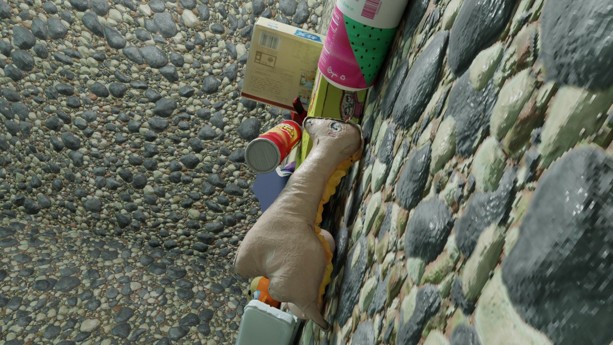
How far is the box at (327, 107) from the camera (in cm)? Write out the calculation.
Edge pixels: (320, 70), (296, 166)
True span across the view: about 16.5 cm
Span in the image = sqrt((320 - 296)^2 + (166 - 70)^2) = 99 px
Focal length: about 440 px
Depth = focal length * true span / span in the image = 440 * 16.5 / 99 = 73.3 cm
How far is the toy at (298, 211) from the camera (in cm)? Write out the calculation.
Edge pixels: (330, 118), (295, 316)
True span across the view: about 27.0 cm
Span in the image = sqrt((330 - 295)^2 + (316 - 118)^2) = 201 px
Depth = focal length * true span / span in the image = 440 * 27.0 / 201 = 59.1 cm
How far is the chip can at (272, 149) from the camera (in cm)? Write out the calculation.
Edge pixels: (250, 168), (296, 122)
True span across the view: about 10.3 cm
Span in the image = sqrt((296 - 250)^2 + (168 - 122)^2) = 65 px
Depth = focal length * true span / span in the image = 440 * 10.3 / 65 = 69.7 cm
